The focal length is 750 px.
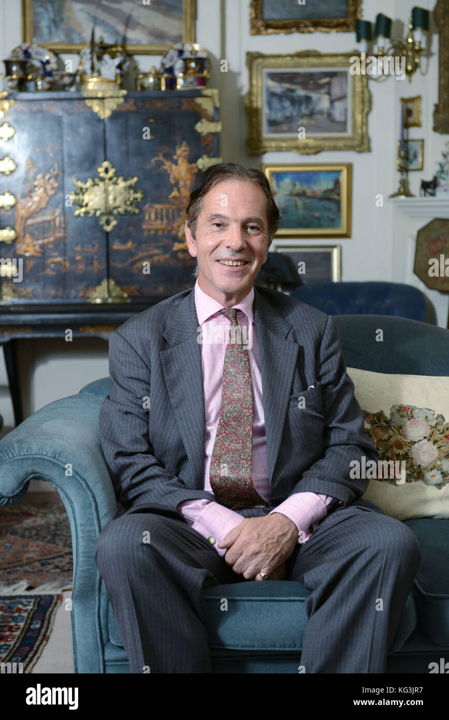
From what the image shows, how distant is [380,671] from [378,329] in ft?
3.70

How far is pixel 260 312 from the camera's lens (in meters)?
1.98

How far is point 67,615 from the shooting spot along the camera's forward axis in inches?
101

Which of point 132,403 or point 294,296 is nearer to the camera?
point 132,403

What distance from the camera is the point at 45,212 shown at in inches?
157

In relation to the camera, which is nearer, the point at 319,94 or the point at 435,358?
the point at 435,358

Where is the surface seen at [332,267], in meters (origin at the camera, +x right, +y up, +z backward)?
(0.67, 0.57, -4.61)

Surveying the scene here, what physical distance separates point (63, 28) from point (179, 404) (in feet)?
10.9

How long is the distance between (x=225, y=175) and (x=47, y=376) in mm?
3021

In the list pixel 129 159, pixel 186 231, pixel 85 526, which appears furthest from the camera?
pixel 129 159

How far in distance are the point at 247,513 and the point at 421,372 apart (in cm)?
83

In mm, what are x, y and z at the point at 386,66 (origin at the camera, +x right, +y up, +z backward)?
(962, 1741, -4438)

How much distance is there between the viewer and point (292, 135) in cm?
451

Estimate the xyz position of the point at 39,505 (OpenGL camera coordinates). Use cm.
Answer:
(-99, -77, -398)

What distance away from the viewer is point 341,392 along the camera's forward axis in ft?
6.30

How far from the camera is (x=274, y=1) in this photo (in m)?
4.39

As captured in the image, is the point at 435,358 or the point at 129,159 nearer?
the point at 435,358

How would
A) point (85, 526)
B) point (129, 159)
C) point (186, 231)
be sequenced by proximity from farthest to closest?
point (129, 159) → point (186, 231) → point (85, 526)

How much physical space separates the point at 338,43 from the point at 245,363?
10.7 feet

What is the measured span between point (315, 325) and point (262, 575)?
66 cm

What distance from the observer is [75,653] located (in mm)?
1620

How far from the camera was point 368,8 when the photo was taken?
4.43 metres

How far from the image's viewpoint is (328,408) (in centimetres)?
191
